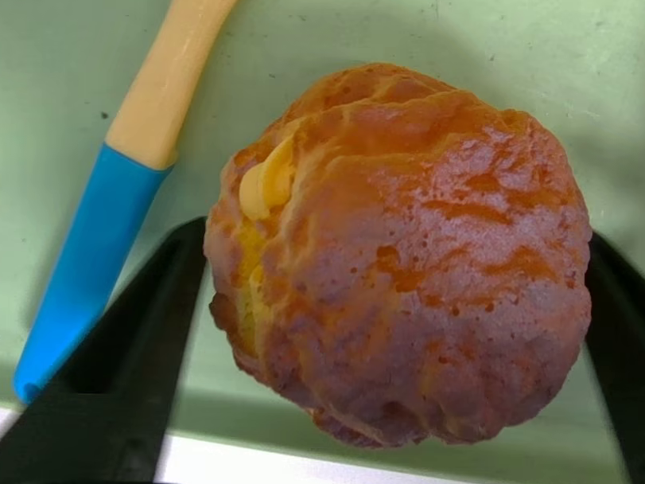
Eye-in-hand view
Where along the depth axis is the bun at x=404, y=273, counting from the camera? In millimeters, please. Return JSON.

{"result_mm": 66}

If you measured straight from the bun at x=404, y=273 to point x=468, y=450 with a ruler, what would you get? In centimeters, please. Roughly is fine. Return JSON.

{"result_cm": 11}

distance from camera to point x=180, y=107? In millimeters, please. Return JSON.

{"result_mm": 110}

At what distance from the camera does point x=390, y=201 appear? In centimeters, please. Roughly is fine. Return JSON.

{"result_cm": 7}

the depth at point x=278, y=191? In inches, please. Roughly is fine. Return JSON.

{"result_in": 3}

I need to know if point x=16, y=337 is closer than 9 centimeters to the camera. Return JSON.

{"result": false}

